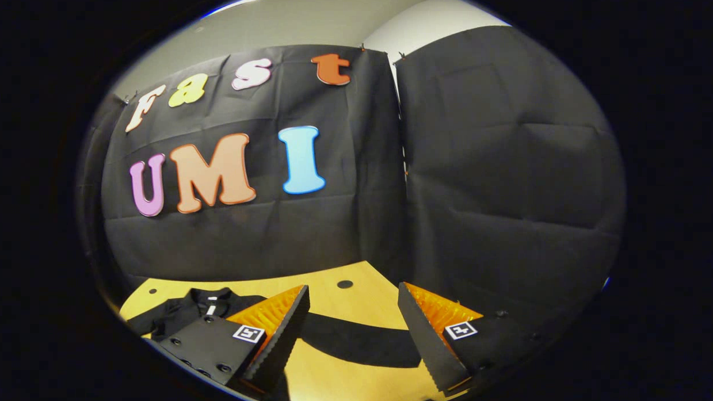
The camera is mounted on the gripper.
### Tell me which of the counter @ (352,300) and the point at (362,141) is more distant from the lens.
point at (362,141)

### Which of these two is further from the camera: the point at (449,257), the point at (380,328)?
point at (449,257)

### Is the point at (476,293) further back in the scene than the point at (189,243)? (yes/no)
yes

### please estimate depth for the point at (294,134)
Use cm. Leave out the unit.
69.2

